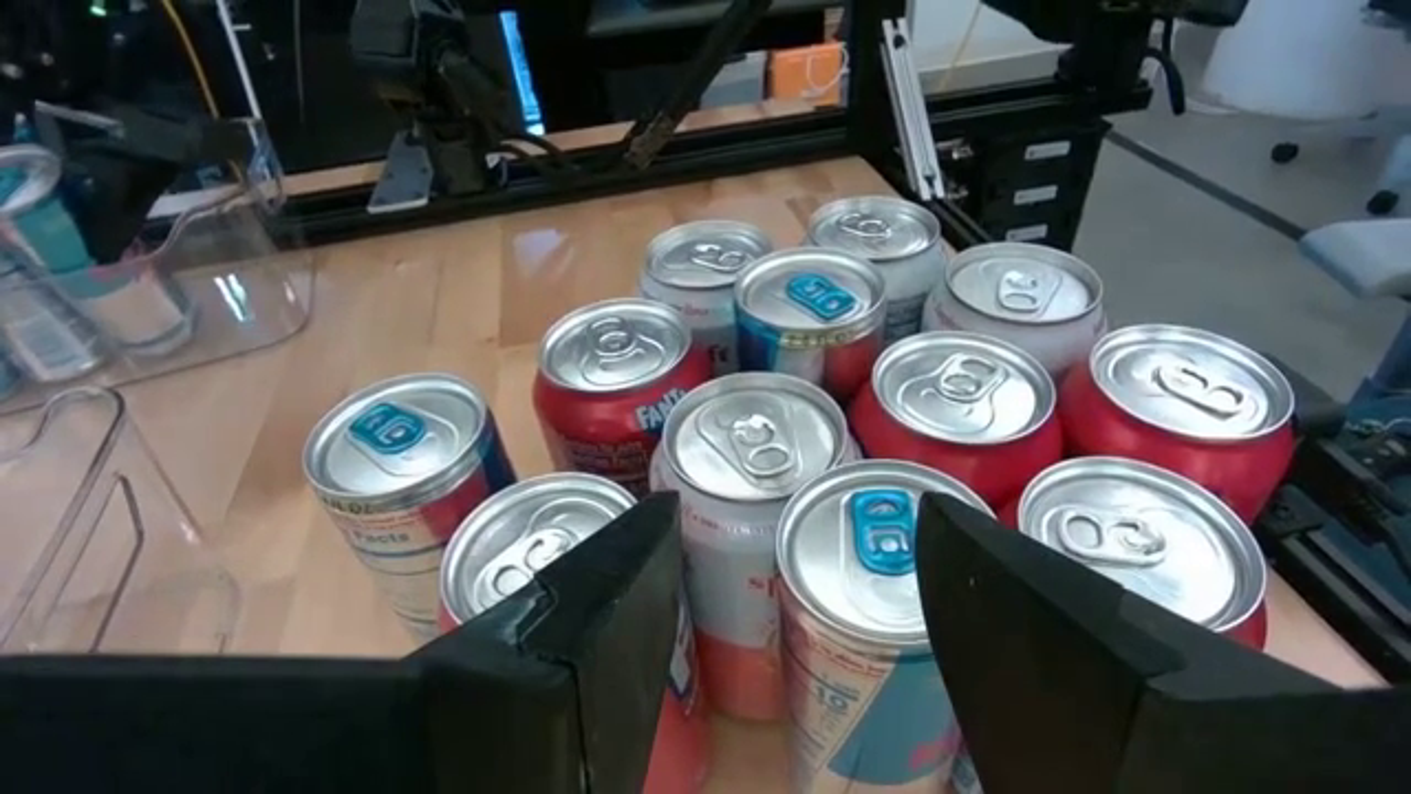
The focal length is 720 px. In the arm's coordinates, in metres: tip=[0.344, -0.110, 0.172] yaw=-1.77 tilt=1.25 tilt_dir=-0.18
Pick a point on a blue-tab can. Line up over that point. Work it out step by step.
Blue-tab can: at (874, 728)
Spot straight below the gripper: below the picture
Offset right in the picture ≈ 0.021 m
Offset up in the picture ≈ 0.011 m
Picture right, in the arm's axes = (cos(yaw), sin(yaw)) = (cos(-1.77), sin(-1.77)) = (-0.198, -0.980)
Picture up, in the arm's axes = (-sin(yaw), cos(yaw)) = (0.980, -0.198)
Move = offset right * picture right + offset up * picture up = 0.021 * (-0.198, -0.980) + 0.011 * (0.980, -0.198) = (0.007, -0.023) m
New position = tip + move = (0.344, -0.110) + (0.007, -0.023) = (0.351, -0.133) m
Distance to move = sqrt(0.007^2 + (-0.023)^2) = 0.024 m
Lined up before moving (within 0.02 m)? 0.024 >= 0.02, so no
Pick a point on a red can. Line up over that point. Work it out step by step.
Red can: at (1178, 400)
Spot straight below the gripper: below the picture
Offset right in the picture ≈ 0.124 m
Offset up in the picture ≈ 0.091 m
Picture right, in the arm's axes = (cos(yaw), sin(yaw)) = (cos(-1.77), sin(-1.77)) = (-0.198, -0.980)
Picture up, in the arm's axes = (-sin(yaw), cos(yaw)) = (0.980, -0.198)
Move = offset right * picture right + offset up * picture up = 0.124 * (-0.198, -0.980) + 0.091 * (0.980, -0.198) = (0.065, -0.140) m
New position = tip + move = (0.344, -0.110) + (0.065, -0.140) = (0.409, -0.250) m
Distance to move = sqrt(0.065^2 + (-0.140)^2) = 0.154 m
Lined up before moving (within 0.02 m)? 0.154 >= 0.02, so no
